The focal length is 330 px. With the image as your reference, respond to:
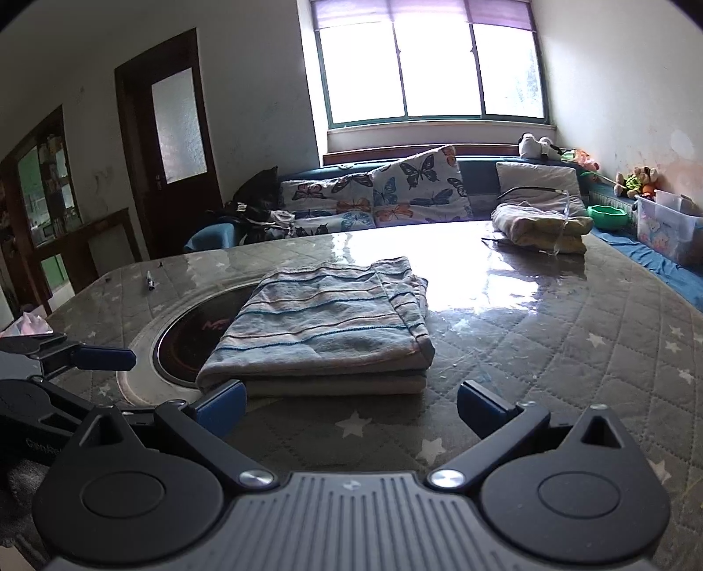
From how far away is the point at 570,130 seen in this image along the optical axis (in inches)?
79.02

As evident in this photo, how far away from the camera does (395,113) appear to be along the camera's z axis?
251.9cm

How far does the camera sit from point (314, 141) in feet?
6.638

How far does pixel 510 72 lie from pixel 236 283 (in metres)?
3.130

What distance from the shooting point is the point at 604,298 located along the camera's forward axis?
0.314m

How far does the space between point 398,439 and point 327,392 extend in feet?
0.225

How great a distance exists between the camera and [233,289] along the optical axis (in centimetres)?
48.6

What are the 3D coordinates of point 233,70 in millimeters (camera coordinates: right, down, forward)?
(-837, -1666, 1766)

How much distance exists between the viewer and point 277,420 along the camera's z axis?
9.30 inches

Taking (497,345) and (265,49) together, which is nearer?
(497,345)

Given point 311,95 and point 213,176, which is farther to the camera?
point 213,176

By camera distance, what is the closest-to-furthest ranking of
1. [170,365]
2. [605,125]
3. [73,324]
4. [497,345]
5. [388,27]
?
[497,345] < [170,365] < [73,324] < [605,125] < [388,27]

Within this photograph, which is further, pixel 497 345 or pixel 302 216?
pixel 302 216

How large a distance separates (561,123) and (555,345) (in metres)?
2.989

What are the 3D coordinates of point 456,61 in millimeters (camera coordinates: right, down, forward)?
(934, -2165, 2197)

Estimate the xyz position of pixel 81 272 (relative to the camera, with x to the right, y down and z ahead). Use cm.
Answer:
(-268.6, -32.3, 241.4)

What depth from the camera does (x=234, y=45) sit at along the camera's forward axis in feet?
5.457

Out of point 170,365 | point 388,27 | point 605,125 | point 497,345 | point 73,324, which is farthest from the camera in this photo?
point 388,27

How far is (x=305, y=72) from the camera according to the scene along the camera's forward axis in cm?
178.9

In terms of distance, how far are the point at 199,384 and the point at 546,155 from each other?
2.422 meters

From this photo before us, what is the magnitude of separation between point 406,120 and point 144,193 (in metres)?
2.399

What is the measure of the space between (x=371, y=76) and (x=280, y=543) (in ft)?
10.200

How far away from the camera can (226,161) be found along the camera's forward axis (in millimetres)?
2101
